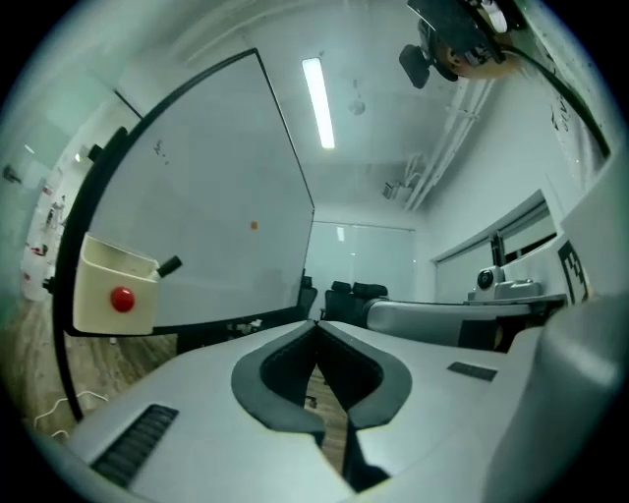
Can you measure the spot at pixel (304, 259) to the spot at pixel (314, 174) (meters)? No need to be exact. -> About 2.7 m apart.
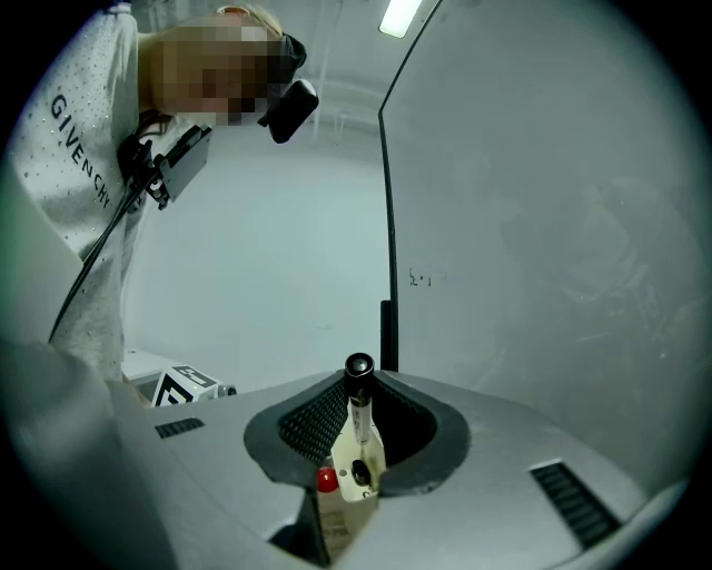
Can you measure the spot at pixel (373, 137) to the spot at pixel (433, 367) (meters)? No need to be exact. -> About 1.2 m apart.
